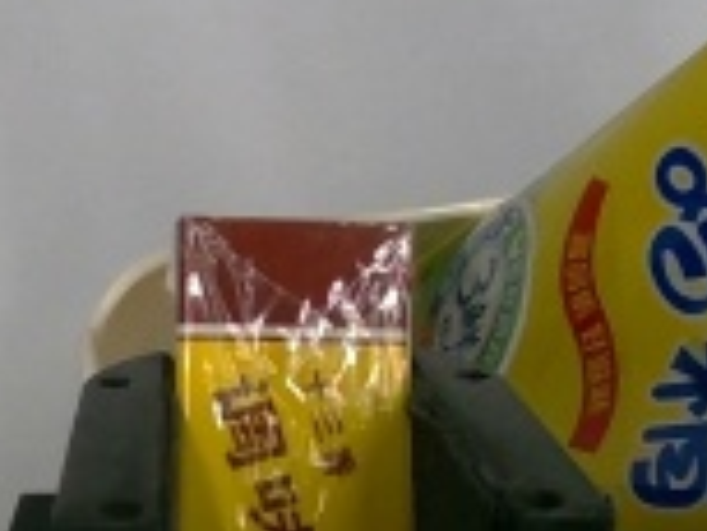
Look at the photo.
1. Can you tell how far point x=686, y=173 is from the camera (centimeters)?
13.7 centimeters from the camera.
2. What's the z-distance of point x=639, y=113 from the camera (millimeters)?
The camera is 149 millimeters from point x=639, y=113.
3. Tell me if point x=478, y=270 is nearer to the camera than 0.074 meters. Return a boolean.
false
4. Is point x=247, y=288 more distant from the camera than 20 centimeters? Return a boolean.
false
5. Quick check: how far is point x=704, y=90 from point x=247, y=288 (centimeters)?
Roughly 7.2 centimeters.
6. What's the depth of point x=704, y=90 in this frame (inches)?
Estimated at 5.4 inches.
